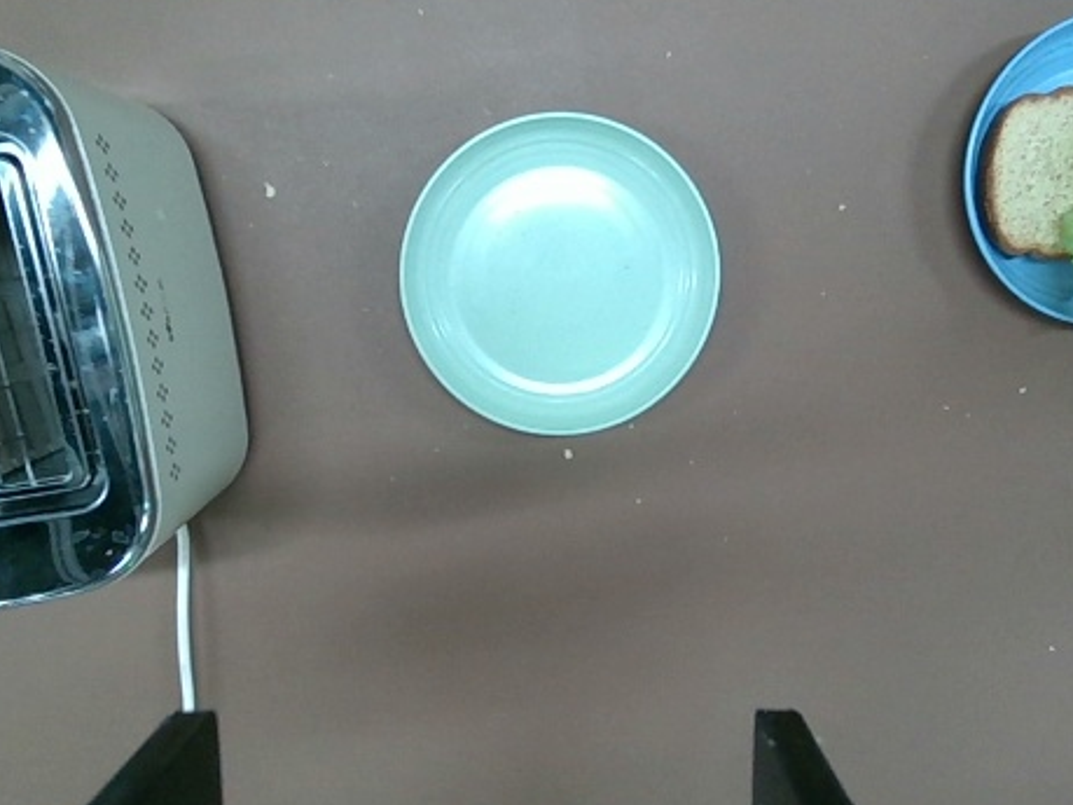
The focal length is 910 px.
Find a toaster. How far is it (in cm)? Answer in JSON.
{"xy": [33, 195], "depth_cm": 38.6}
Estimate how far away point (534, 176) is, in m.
0.56
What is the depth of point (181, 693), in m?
0.61
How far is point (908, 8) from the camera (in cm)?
57.0
